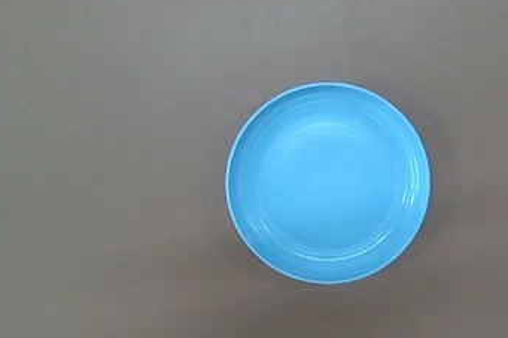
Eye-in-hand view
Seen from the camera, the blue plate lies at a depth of 573 mm.
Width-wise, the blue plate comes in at 195 mm.
